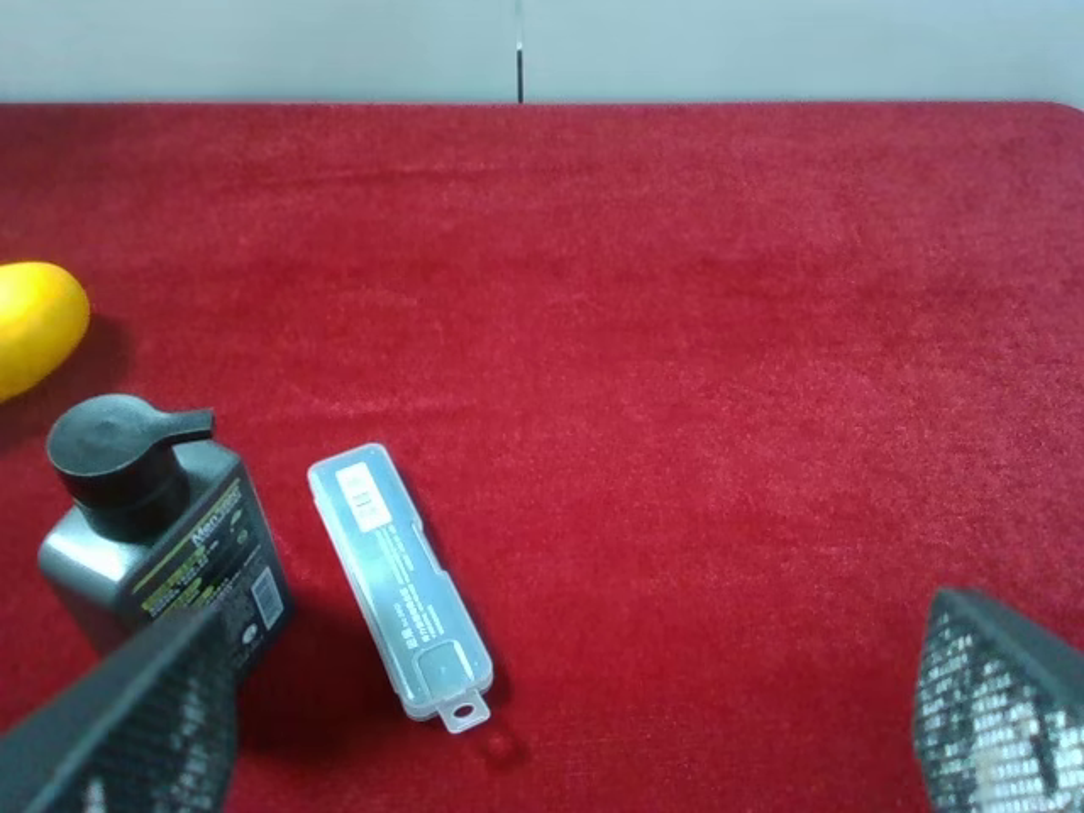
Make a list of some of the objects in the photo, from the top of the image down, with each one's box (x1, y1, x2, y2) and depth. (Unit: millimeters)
yellow lemon: [0, 263, 90, 401], 474 mm
black plastic bottle: [39, 395, 291, 676], 322 mm
clear plastic case: [308, 444, 493, 733], 393 mm

